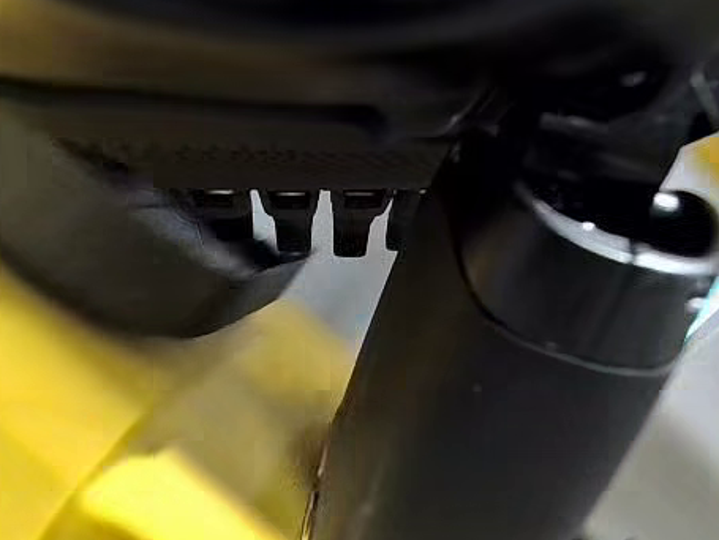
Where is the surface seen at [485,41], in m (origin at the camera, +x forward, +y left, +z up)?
(0.046, -0.012, 0.021)

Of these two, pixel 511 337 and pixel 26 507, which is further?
pixel 26 507

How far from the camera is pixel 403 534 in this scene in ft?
0.210

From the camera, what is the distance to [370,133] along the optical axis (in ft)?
0.191

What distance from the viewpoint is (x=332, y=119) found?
55 mm

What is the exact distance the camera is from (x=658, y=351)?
49mm

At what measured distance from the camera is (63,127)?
5.9 cm

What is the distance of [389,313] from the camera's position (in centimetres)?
6.1

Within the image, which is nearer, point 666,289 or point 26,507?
point 666,289

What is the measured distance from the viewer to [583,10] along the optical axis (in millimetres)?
44

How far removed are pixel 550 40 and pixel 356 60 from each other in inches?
0.71

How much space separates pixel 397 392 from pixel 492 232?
22 mm

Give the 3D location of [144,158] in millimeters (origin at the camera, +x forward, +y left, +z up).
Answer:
(68, 31, 16)

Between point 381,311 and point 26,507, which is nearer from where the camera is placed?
point 381,311

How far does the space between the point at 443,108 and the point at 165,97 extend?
31 millimetres

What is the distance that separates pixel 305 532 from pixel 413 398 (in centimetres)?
4.3

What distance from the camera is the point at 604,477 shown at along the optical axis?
0.185ft

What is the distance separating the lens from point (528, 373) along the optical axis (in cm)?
5.1

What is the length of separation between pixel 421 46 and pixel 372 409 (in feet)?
0.139

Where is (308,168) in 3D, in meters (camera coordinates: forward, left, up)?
(0.070, 0.007, 0.015)

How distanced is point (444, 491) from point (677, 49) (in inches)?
2.12
